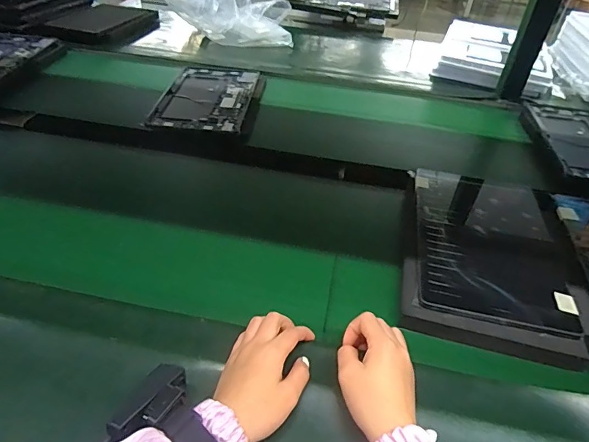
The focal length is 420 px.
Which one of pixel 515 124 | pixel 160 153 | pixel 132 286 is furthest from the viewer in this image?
pixel 515 124

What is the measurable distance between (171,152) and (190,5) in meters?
0.55

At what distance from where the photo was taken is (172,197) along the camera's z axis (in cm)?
75.2

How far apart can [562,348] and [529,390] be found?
6.1cm

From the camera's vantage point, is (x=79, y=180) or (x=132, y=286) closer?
(x=132, y=286)

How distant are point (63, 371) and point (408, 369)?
32.6 cm

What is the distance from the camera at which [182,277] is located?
1.797 feet

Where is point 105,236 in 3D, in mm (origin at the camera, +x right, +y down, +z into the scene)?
(-269, 20, 597)

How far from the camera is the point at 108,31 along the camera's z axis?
1.03m

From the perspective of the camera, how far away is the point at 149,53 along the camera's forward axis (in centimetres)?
99.9

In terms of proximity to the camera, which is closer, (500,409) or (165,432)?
(165,432)

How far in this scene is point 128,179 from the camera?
2.502 ft

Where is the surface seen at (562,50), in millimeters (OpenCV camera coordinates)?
(682, -435, 1040)

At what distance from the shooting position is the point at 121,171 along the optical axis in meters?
0.77

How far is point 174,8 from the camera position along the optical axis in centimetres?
106.3

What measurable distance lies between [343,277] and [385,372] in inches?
6.62

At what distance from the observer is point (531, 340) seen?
451mm

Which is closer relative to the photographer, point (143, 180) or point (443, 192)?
point (443, 192)

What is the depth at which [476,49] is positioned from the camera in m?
0.97

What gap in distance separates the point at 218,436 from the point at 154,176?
522mm

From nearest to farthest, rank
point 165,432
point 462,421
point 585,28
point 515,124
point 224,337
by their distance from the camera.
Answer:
point 165,432 → point 462,421 → point 224,337 → point 515,124 → point 585,28

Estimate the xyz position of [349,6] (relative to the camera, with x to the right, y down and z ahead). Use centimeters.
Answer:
(16.6, -64.5, 121.4)

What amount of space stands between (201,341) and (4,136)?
691 mm
